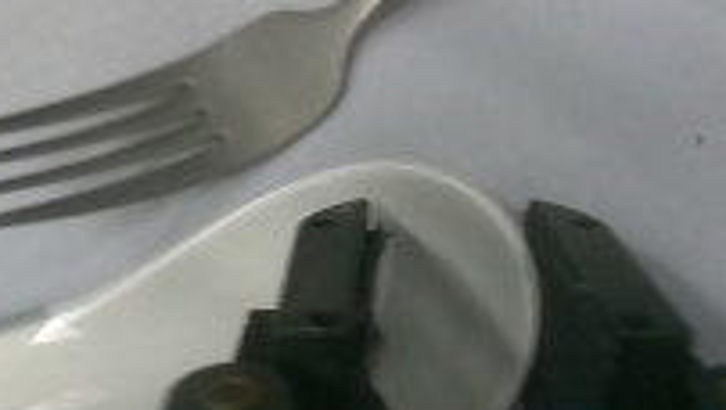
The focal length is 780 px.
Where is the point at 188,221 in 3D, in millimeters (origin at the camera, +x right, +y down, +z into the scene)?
(-28, 3, 127)

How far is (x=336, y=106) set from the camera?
0.426 ft

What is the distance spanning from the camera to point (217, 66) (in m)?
0.134

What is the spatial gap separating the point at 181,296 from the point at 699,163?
78 mm

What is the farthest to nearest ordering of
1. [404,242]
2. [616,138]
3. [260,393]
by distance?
1. [616,138]
2. [404,242]
3. [260,393]

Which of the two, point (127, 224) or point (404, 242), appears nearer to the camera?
point (404, 242)

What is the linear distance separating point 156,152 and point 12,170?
0.027 m

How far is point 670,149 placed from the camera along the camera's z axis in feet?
0.389

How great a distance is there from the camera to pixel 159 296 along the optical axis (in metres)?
0.100

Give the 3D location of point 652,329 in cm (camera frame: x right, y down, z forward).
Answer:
(2.6, 1.1, 7.1)

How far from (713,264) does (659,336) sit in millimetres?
50

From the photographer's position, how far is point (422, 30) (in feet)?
0.433

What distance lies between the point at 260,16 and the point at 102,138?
0.034 meters

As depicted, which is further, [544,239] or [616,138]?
[616,138]

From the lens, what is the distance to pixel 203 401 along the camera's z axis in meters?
0.068

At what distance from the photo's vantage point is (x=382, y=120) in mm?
128

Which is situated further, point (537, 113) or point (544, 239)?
point (537, 113)

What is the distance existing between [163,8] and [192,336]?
0.069 meters

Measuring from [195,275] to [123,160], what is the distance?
4.0cm

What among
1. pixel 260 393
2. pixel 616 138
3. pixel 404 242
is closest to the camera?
pixel 260 393

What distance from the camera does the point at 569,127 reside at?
4.81 inches

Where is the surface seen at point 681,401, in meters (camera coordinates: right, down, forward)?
(0.029, 0.018, 0.069)

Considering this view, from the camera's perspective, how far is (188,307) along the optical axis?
9.9cm
